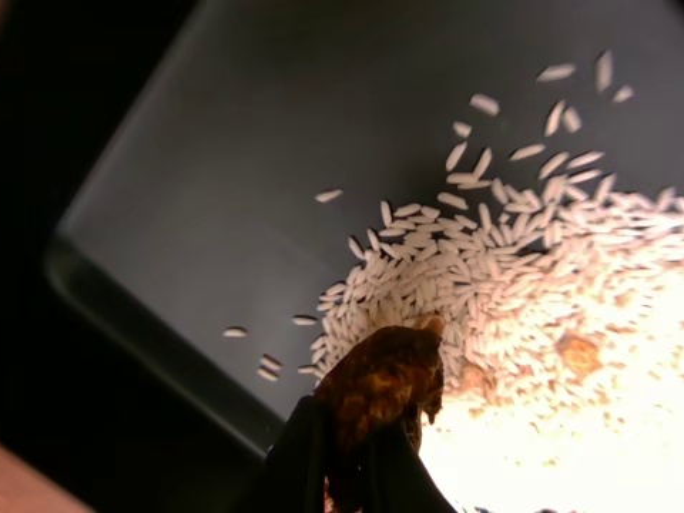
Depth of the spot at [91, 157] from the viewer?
12.1 centimetres
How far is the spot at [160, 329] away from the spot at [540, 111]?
12.3 centimetres
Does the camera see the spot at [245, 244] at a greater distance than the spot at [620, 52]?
Yep
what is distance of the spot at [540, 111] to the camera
9.9 centimetres
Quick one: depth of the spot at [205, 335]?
14.3 centimetres
